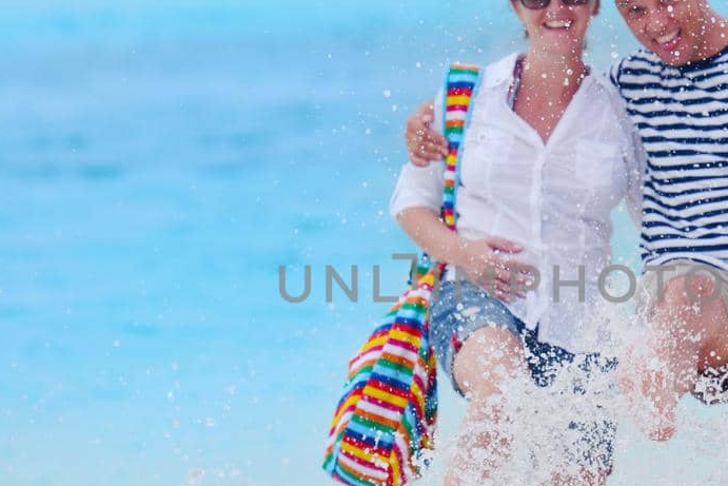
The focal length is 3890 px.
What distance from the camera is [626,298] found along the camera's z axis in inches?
335

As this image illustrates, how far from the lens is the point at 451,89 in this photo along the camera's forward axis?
8.35 m

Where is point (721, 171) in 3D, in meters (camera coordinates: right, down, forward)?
(0.74, -0.15, 8.08)

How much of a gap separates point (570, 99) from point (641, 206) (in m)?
0.36

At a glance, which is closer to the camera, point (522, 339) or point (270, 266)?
point (522, 339)

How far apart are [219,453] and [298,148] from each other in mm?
15355

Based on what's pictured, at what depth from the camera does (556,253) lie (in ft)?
26.8

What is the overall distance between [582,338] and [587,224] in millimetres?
248

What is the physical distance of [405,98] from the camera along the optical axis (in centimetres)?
3421

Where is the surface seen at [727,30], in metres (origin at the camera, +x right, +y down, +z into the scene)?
(0.77, -0.45, 8.18)

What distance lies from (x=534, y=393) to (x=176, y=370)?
7.75 metres

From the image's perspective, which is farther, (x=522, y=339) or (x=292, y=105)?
(x=292, y=105)

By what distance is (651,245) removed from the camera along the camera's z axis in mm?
8342

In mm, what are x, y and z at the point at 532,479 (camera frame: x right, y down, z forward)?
(354, 496, 8160)

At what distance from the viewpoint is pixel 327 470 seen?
8.36m

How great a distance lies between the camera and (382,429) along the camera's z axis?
8.30 metres

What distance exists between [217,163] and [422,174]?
19183mm

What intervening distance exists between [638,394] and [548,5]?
959 millimetres

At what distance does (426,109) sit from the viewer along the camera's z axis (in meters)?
8.36

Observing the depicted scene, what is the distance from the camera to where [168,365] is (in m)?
15.9

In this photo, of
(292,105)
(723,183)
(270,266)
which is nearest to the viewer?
(723,183)

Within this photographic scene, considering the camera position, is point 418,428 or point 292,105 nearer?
point 418,428

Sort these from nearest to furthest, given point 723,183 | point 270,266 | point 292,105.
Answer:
point 723,183 < point 270,266 < point 292,105
